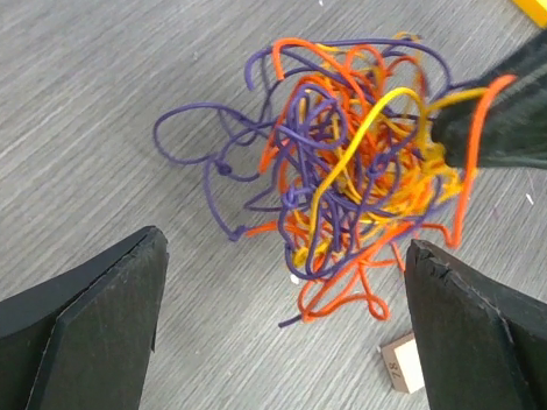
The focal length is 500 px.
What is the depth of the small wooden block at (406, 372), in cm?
25.5
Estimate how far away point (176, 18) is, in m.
0.277
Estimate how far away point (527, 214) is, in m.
0.344
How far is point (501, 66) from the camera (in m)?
0.137
